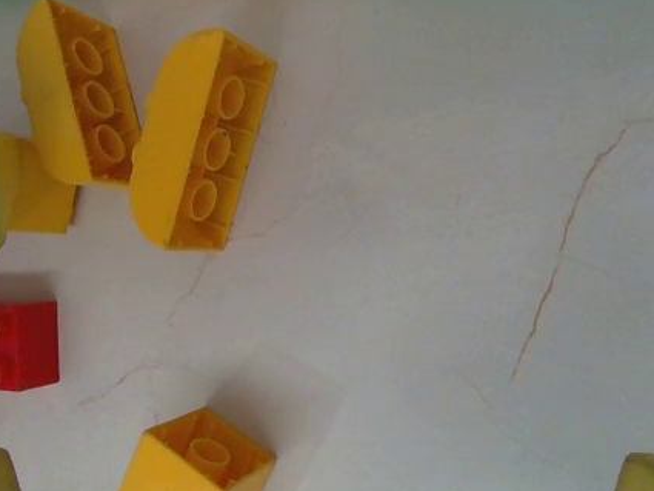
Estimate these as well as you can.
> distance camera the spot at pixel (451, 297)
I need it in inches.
about 6.7 in
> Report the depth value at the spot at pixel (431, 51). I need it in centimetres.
about 17.4 cm
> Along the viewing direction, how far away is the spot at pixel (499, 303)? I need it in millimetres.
about 166 mm
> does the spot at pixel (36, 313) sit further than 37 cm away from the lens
no
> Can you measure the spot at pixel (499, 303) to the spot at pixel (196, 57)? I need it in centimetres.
about 10.8 cm
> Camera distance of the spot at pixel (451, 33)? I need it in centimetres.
about 17.2 cm
